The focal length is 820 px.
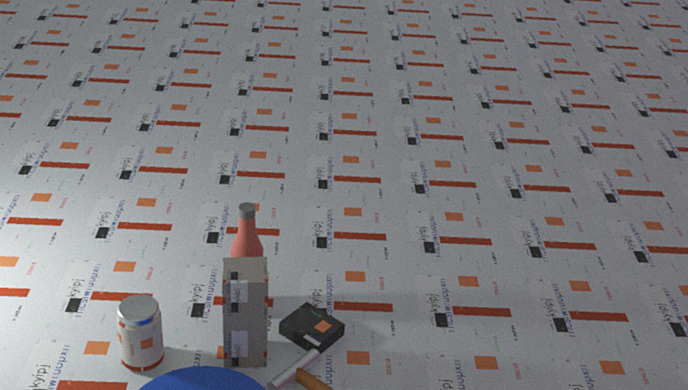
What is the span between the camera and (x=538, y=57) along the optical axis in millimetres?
2678

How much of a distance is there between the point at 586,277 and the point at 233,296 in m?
0.780

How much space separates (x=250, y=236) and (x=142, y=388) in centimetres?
31.5

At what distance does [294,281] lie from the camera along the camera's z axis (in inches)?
64.76

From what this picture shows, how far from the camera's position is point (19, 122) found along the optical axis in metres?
2.106

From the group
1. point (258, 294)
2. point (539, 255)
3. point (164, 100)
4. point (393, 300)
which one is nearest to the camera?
point (258, 294)

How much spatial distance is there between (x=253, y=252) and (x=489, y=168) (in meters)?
0.810

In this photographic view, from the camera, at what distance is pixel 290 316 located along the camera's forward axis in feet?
4.963

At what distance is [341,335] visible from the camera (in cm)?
151.6

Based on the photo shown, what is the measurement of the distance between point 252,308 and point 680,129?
4.914 feet

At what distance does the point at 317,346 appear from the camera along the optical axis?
1.456m

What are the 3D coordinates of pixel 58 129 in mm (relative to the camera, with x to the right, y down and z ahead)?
(-724, -166, 2088)

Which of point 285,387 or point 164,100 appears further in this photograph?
point 164,100

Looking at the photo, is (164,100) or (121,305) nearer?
(121,305)

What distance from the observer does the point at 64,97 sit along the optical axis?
88.00 inches

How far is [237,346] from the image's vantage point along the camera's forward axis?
1.407 metres

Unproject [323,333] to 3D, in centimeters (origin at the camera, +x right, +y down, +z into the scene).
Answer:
(-3.6, 24.8, 148.2)
